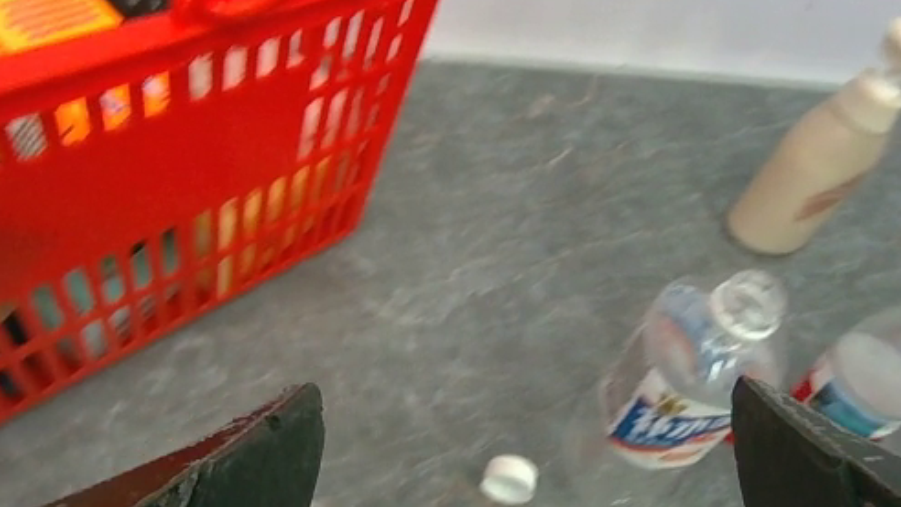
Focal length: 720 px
1. Turn this picture upside down. Is the white cap at pixel (511, 478) then on the left or right of the beige pump soap bottle at pixel (832, 145)?
Right
2. A mislabeled point sits on the white cap at pixel (511, 478) although it was supposed to mark the beige pump soap bottle at pixel (832, 145). Is the mistake an offset to the left or right?
Left
